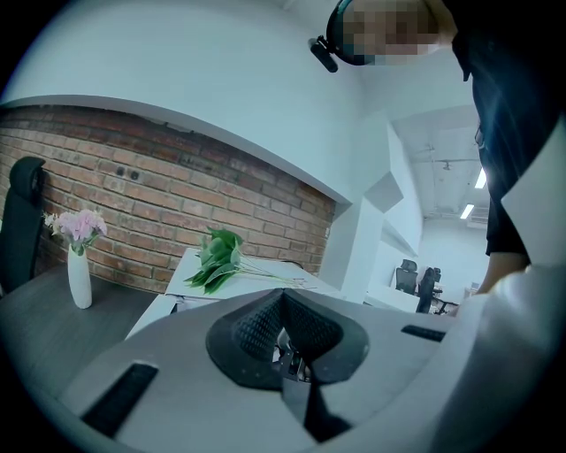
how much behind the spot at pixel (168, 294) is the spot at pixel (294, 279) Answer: About 23.2 cm.
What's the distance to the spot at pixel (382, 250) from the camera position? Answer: About 151.4 cm.
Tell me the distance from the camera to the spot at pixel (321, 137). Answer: About 58.9 cm.
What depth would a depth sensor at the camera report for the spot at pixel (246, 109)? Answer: About 39.2 cm.
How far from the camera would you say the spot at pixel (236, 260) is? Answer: About 24.9 cm.
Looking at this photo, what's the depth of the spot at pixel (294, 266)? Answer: About 53.5 cm.
